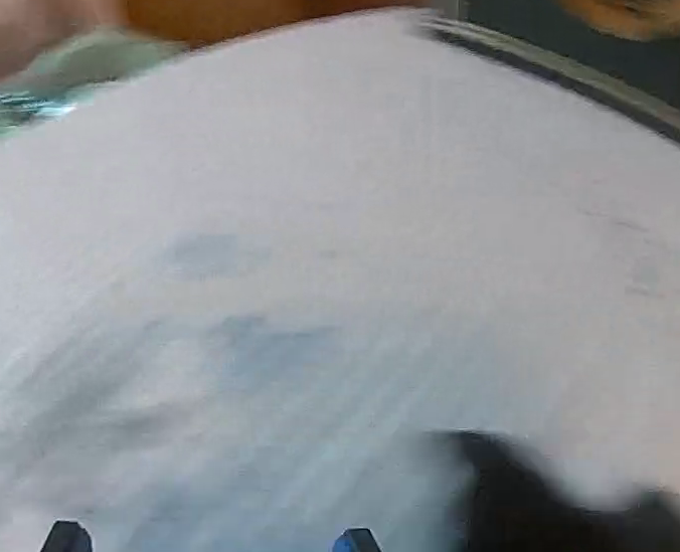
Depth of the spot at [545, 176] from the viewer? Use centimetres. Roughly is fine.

About 25 centimetres.

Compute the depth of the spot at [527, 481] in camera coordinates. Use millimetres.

About 158 millimetres.

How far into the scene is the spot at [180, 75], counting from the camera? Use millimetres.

About 315 millimetres.

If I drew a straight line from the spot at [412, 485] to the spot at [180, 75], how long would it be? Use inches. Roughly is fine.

About 10 inches.

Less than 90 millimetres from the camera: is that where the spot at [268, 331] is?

No.

